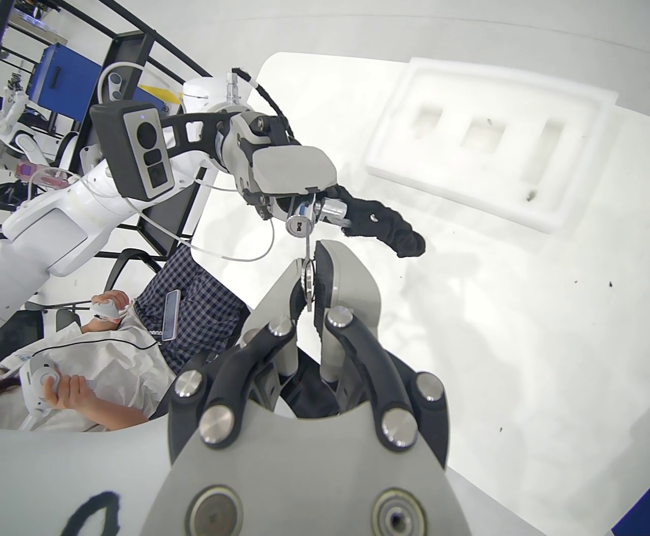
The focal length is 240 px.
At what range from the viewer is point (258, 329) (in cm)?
9.1

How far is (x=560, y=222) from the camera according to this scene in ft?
0.994

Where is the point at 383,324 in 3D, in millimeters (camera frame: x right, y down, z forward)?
(119, 123, 440)

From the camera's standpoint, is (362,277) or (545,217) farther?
(545,217)

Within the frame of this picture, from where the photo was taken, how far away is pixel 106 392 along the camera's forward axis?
2.050ft

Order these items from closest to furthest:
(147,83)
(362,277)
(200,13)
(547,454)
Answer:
1. (362,277)
2. (547,454)
3. (200,13)
4. (147,83)

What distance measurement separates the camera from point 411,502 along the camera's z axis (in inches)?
1.79

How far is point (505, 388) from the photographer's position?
34.7cm

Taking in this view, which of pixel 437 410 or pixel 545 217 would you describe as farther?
pixel 545 217

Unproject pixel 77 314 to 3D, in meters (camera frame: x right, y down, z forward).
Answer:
(-1.607, 0.386, 1.540)

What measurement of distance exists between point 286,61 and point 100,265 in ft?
8.612

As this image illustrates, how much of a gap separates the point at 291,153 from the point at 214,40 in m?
2.232

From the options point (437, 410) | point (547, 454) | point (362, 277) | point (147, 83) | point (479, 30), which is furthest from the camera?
point (147, 83)

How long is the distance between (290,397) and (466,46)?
1.552m

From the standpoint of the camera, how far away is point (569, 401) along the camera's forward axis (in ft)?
1.005

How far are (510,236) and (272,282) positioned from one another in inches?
17.96

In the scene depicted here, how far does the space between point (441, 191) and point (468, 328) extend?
0.225 m

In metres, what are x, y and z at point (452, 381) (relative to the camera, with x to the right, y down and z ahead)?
(0.219, 0.202, 0.381)

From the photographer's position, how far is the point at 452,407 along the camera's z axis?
37.7 cm

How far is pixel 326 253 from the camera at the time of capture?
4.36 inches

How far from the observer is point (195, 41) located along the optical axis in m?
1.774

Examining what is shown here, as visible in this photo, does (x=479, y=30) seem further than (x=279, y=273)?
Yes

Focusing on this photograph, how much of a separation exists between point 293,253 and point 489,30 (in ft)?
4.102
